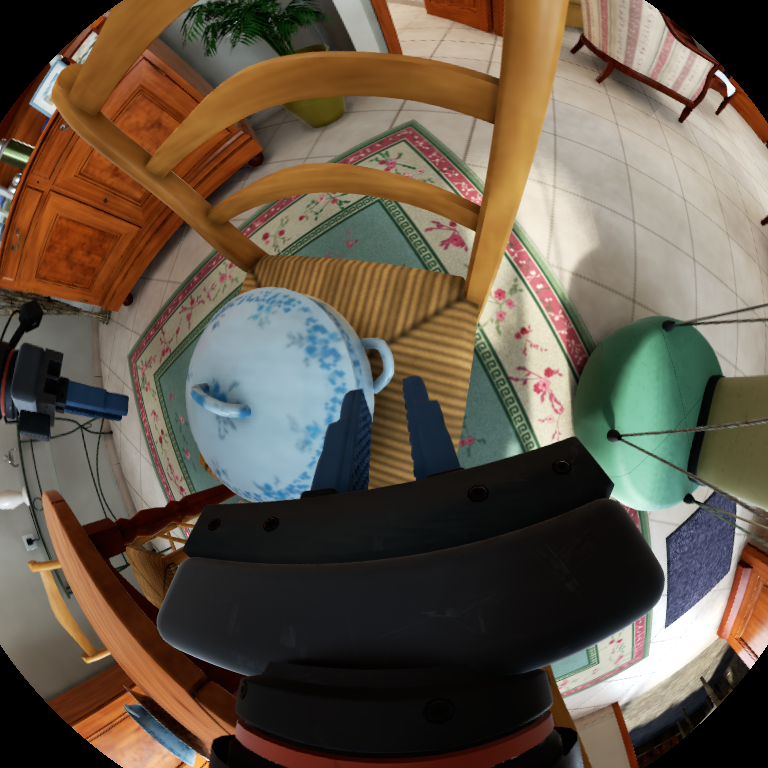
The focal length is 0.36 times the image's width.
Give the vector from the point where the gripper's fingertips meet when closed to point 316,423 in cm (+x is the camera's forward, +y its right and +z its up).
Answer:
(5.3, -5.2, -2.2)

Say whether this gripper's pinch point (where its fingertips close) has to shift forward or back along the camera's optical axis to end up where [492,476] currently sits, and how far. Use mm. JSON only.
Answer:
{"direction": "back", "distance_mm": 95}

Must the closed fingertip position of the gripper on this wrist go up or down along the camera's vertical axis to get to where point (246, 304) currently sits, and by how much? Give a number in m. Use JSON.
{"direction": "up", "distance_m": 0.080}

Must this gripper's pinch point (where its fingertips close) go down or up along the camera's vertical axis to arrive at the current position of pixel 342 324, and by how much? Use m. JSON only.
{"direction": "up", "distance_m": 0.061}

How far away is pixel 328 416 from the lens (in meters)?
0.209

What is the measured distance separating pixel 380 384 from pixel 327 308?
0.086 m

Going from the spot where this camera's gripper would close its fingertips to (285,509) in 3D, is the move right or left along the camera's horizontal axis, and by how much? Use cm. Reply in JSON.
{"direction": "left", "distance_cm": 2.7}

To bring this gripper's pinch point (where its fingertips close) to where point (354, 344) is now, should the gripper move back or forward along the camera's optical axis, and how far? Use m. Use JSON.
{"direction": "forward", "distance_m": 0.088}

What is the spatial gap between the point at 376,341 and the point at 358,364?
0.026 meters

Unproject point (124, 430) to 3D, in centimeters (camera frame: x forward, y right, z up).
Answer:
(122.0, -165.1, -29.6)

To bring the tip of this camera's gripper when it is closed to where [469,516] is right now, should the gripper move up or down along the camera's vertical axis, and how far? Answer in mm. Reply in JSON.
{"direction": "down", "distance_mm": 19}

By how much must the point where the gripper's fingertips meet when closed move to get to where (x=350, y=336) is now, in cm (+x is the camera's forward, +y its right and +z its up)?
(9.0, -3.1, 5.0)

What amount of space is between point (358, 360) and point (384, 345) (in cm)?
2.6

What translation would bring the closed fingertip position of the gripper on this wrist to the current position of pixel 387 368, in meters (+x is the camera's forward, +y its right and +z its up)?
(0.084, 0.002, 0.021)

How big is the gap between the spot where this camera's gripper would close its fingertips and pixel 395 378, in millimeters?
178

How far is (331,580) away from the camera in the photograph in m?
0.044

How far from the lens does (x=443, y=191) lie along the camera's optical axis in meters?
0.193

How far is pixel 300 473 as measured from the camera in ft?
0.696

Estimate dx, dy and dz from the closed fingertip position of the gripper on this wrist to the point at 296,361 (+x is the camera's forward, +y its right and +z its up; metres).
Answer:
(0.053, -0.068, 0.025)

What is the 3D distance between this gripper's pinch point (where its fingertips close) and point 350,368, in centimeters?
7.4
